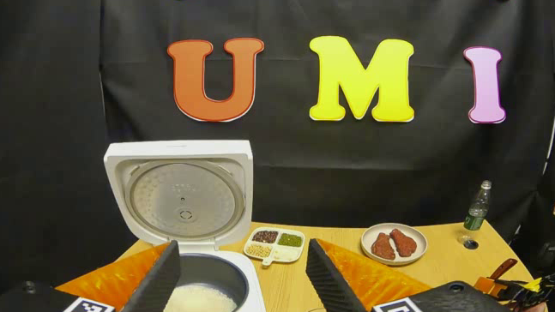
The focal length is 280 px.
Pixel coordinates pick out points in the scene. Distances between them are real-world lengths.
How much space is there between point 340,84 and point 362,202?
0.431 meters

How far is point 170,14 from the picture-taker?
730 millimetres

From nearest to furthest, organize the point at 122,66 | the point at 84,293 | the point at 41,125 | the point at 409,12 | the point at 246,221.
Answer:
the point at 84,293, the point at 246,221, the point at 41,125, the point at 409,12, the point at 122,66

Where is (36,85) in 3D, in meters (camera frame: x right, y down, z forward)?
(-0.683, -0.204, 0.528)

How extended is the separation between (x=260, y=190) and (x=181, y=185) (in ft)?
1.556

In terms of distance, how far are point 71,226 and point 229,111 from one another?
2.285ft

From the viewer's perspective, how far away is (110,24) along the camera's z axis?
0.716 meters

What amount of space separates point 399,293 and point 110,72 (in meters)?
1.001

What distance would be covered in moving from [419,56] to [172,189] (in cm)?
78.2

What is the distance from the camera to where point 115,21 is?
715mm

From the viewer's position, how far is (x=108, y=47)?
0.745 meters

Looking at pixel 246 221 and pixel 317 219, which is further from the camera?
pixel 317 219

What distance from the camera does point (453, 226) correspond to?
2.357 ft

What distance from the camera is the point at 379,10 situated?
2.220 ft

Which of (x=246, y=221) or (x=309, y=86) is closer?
(x=246, y=221)

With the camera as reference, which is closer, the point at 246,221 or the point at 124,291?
the point at 124,291

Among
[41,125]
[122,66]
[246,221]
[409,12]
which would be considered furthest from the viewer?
[122,66]

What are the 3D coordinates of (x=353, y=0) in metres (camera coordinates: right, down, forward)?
(0.244, -0.520, 0.678)

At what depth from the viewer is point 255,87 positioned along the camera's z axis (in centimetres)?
79.8

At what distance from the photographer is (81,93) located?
2.254ft

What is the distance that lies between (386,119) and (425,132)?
0.461 feet

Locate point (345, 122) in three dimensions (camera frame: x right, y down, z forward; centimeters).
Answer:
(20.4, -11.1, 79.8)

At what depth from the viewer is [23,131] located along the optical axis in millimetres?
513
